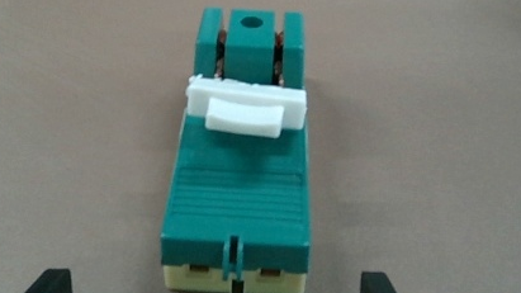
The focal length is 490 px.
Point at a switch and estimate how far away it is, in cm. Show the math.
Pixel: (240, 185)
Endpoints: (178, 149), (308, 155)
Size in the image = √((308 − 178)² + (155 − 149)²) = 130 px
Real size ≈ 4.3 cm
Depth = focal length × real size / size in the image = 490 × 4.3 / 130 = 16.2 cm
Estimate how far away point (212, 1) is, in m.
0.30
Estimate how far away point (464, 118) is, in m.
0.23
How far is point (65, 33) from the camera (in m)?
0.27
